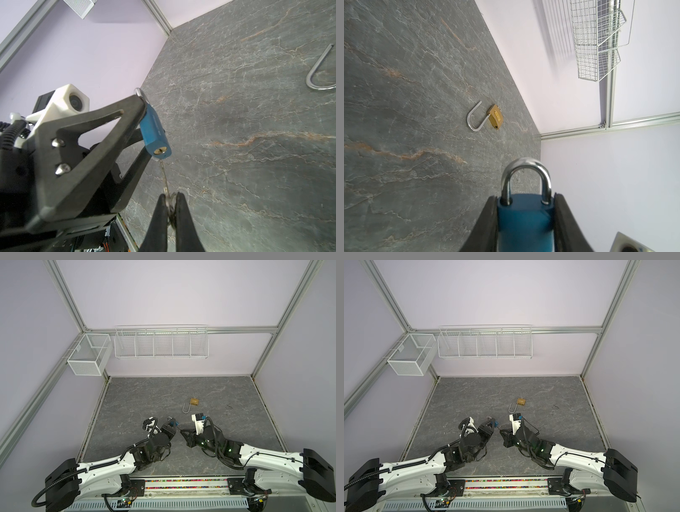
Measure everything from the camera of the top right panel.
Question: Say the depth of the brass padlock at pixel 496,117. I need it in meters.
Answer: 0.410 meters

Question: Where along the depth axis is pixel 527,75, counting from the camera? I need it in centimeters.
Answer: 62.6 centimeters

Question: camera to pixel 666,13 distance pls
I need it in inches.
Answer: 15.3 inches

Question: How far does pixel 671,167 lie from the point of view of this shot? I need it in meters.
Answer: 0.569 meters

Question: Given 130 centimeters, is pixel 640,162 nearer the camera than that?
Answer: yes

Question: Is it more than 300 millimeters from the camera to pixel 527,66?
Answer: yes

